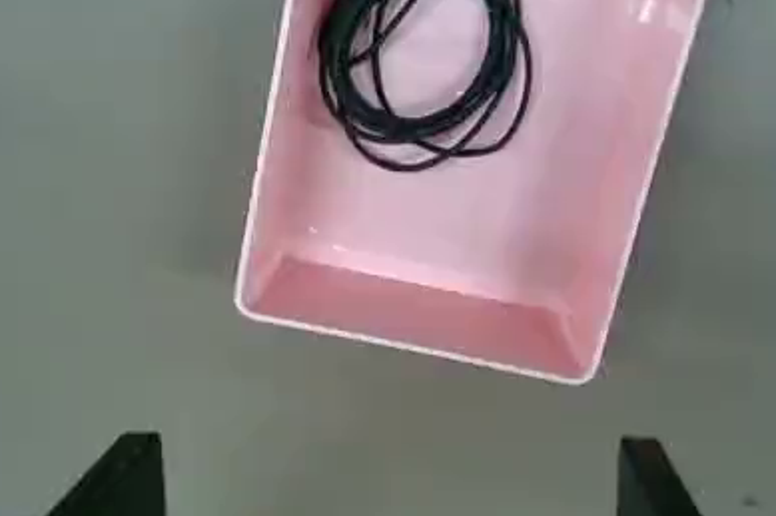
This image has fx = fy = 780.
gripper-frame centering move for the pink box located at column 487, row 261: 0.04 m to the right, then 0.05 m down
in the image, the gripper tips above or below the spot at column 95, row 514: above
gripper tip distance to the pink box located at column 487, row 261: 0.44 m
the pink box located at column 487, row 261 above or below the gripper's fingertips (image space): above
